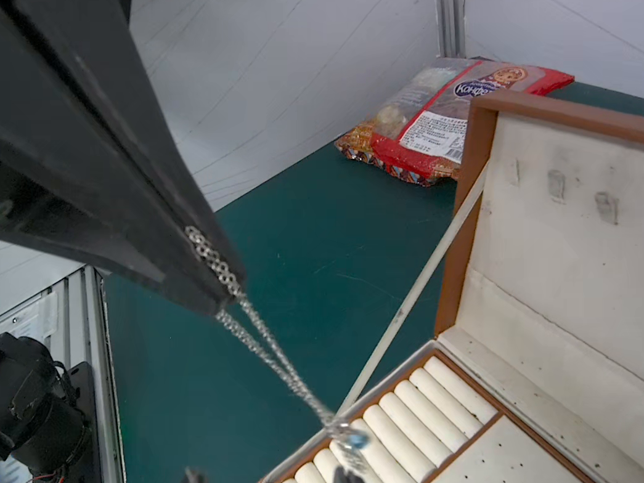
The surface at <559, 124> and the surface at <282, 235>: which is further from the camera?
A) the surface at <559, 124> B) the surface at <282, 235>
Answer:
B)
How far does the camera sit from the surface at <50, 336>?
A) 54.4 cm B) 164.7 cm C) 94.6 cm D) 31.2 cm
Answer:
A)
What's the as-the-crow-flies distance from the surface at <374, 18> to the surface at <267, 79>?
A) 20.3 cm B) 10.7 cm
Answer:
A)
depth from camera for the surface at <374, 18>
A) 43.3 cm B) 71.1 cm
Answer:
B)
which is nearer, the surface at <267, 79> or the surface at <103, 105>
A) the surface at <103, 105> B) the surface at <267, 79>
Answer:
A)
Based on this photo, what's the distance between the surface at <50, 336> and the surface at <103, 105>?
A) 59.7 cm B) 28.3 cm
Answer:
A)
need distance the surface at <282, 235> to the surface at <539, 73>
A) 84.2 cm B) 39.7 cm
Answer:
B)
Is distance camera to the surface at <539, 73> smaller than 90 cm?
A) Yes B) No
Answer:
A)
